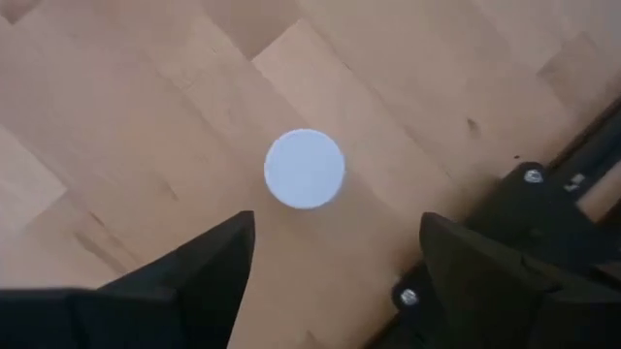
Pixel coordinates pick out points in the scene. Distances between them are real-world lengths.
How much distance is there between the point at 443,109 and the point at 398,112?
0.03 m

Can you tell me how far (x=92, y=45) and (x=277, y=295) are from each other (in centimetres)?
19.9

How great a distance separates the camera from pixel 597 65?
8.65 inches

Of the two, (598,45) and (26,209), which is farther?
(598,45)

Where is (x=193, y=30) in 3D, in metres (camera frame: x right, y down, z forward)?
(-0.074, -0.091, 0.198)

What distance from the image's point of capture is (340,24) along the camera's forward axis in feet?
0.67

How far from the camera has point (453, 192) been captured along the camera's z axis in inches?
8.51

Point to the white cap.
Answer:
[306,169]

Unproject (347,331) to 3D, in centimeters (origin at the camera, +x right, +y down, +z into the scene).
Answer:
(2.6, 10.7, 21.2)

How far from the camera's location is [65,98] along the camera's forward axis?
19.5cm

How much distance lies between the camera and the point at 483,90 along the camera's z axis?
0.704ft

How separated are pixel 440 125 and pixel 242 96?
0.13 meters

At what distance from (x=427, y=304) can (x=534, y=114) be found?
0.495ft

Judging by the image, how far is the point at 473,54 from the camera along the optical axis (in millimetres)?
213

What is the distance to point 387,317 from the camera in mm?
214

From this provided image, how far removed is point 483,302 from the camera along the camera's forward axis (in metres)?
0.07

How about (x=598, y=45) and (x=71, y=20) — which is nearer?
(x=71, y=20)
